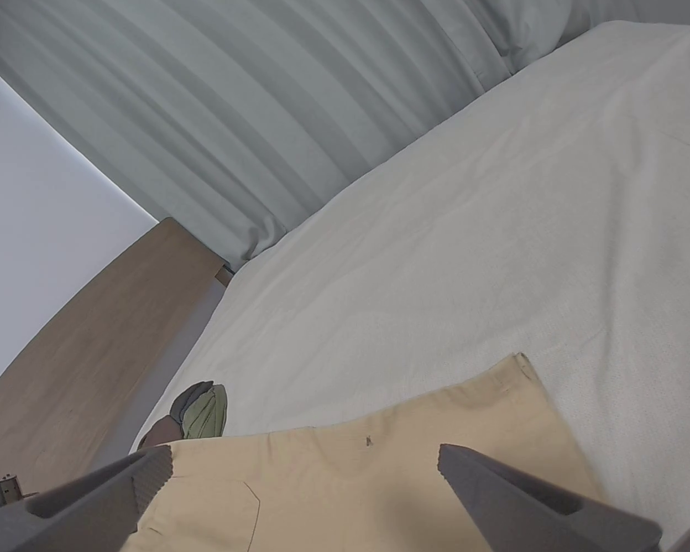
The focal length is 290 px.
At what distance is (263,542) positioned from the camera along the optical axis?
0.187 meters

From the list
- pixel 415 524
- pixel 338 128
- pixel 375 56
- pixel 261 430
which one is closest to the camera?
pixel 415 524

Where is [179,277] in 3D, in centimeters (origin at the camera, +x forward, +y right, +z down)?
(117.5, -74.8, -0.3)

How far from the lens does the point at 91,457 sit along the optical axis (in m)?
0.558

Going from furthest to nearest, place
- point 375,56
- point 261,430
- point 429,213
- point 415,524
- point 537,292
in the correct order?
point 375,56 > point 429,213 > point 261,430 > point 537,292 > point 415,524

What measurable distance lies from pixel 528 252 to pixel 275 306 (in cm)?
56.0

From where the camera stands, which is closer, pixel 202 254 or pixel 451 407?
pixel 451 407

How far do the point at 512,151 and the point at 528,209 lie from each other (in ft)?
0.662

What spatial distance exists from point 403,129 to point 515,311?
95.1 centimetres

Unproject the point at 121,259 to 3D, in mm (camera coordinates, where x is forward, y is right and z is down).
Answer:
(989, -931, -92)

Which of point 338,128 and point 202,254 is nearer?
point 338,128

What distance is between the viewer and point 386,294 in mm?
422

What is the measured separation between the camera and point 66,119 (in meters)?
0.917

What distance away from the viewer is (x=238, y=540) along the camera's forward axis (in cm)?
19.8

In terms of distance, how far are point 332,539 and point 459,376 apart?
0.568ft

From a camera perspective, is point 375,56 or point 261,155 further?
point 261,155

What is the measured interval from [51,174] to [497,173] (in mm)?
1709

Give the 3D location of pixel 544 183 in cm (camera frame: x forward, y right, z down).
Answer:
(35.0, 27.4, -12.9)

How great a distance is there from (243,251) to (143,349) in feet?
2.142

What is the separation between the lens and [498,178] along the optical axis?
0.439 m

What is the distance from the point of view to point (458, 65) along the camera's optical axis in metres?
0.863

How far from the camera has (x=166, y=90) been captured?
941 mm

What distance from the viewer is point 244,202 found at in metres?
1.256
